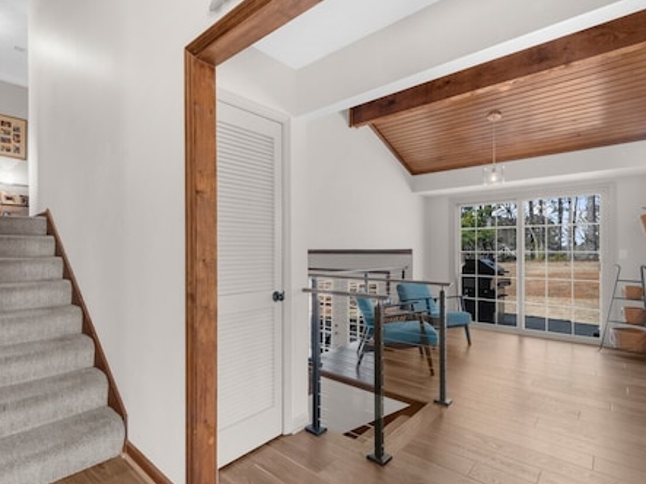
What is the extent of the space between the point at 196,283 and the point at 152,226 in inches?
18.7

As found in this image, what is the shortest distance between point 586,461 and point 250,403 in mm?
2048

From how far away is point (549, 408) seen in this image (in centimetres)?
326

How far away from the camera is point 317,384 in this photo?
8.53 feet

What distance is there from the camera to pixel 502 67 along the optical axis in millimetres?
3740

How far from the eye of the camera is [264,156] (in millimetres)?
2453

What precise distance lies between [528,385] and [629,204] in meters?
3.15

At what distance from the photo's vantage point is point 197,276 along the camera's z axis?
1633 millimetres

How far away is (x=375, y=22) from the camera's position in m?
2.38

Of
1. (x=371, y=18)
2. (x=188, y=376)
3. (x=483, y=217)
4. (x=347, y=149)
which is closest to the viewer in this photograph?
(x=188, y=376)

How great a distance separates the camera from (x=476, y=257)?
6.62m

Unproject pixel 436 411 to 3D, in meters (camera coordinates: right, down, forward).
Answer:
(0.86, 1.34, 3.08)

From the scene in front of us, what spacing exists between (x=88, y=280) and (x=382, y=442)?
220cm

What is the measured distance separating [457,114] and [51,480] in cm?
528

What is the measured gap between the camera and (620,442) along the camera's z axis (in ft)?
9.00

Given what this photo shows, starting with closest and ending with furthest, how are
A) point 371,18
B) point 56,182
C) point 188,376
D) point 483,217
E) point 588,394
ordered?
point 188,376 < point 371,18 < point 56,182 < point 588,394 < point 483,217

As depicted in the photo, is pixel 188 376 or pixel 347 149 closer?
pixel 188 376

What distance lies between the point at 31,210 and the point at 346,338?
391 cm

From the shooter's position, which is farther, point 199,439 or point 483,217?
point 483,217

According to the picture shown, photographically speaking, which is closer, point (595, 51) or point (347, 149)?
point (595, 51)

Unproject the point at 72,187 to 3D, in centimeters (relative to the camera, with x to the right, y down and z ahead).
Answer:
(-194, -42, 269)

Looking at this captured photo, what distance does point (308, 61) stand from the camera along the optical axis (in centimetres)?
270

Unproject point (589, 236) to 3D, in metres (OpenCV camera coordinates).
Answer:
(3.59, -0.05, 5.79)
